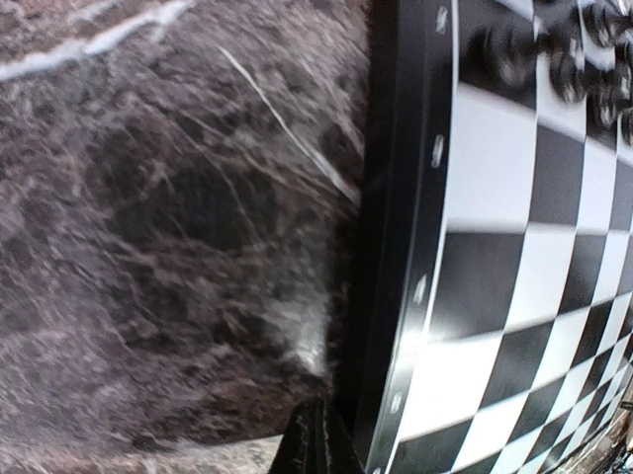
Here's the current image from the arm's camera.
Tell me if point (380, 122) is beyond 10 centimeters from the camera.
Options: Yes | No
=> No
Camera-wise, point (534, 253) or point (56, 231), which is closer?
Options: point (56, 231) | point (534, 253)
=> point (56, 231)
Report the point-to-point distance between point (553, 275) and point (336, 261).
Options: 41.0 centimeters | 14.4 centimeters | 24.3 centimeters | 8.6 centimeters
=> 8.6 centimeters
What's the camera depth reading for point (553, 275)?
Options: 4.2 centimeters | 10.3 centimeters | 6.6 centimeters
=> 10.3 centimeters
